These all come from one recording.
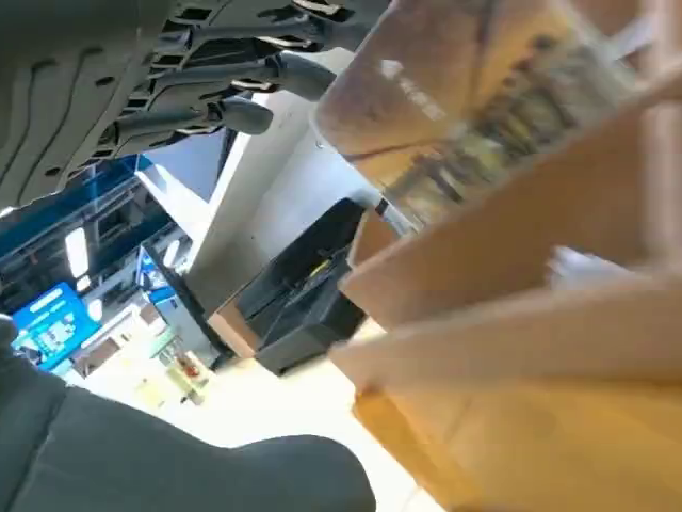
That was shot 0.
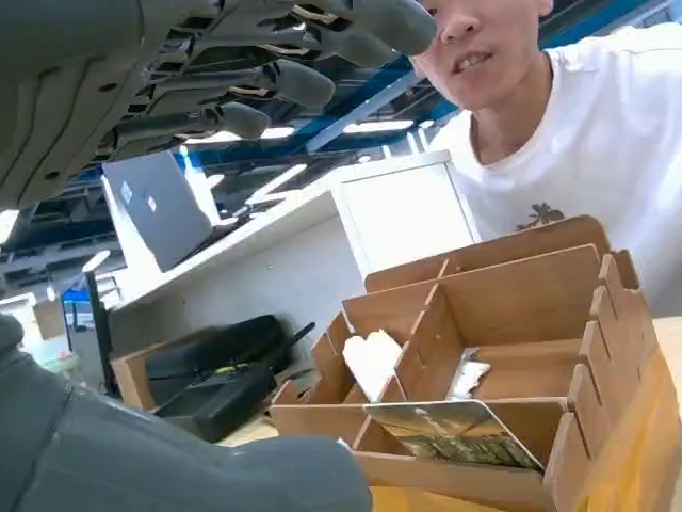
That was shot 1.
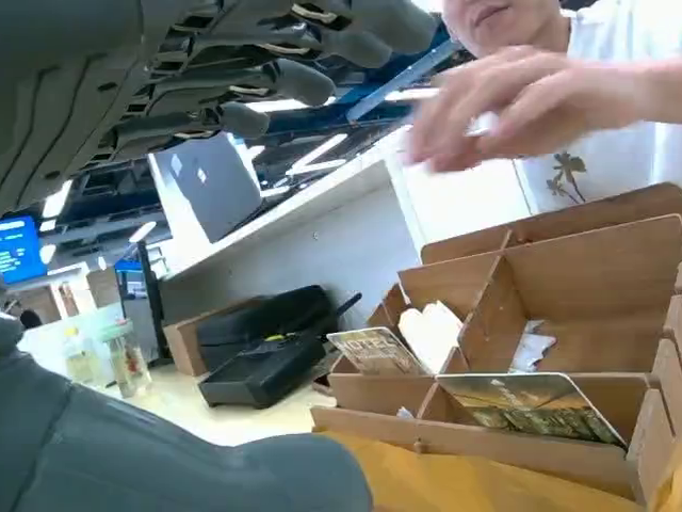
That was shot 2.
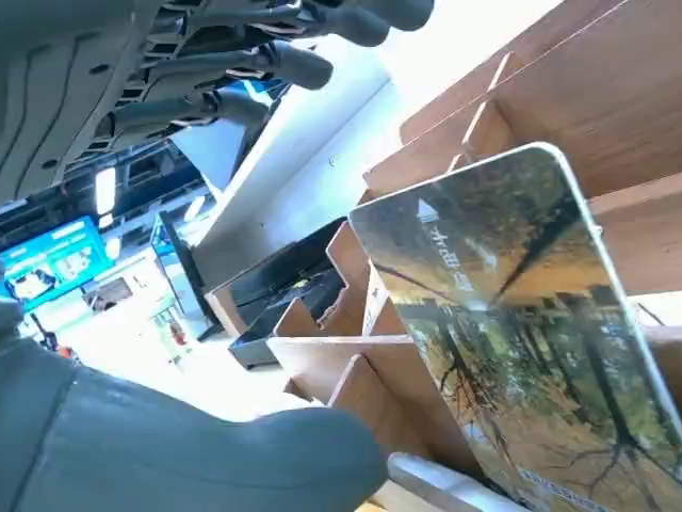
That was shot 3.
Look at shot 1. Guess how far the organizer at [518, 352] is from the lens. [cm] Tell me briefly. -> About 26.2 cm from the camera.
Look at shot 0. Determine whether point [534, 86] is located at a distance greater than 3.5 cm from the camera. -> Yep
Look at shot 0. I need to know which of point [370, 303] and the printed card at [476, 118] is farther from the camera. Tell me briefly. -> Point [370, 303] is more distant.
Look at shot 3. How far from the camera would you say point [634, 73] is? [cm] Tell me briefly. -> The depth is 12.9 cm.
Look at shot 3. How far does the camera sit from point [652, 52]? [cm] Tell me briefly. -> That's 12.3 cm.
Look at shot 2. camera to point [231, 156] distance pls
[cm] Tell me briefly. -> Close to 68.4 cm.
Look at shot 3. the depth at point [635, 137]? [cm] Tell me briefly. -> Looks like 13.8 cm.
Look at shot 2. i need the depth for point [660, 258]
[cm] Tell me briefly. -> 21.7 cm.
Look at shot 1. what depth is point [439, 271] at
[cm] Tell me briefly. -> Maybe 29.6 cm.
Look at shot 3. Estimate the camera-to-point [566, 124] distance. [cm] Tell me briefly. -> That's 14.9 cm.
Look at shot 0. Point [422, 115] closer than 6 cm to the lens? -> Nope
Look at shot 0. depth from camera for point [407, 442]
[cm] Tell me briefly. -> 13.1 cm, roughly.
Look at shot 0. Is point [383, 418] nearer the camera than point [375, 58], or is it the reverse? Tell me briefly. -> Point [375, 58] is closer.
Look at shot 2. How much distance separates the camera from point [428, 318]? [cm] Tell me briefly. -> 31.1 cm from the camera.
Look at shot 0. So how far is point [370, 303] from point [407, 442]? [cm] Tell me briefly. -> My estimate is 4.1 cm.
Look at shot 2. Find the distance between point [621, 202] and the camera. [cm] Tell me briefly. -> Estimated at 24.8 cm.
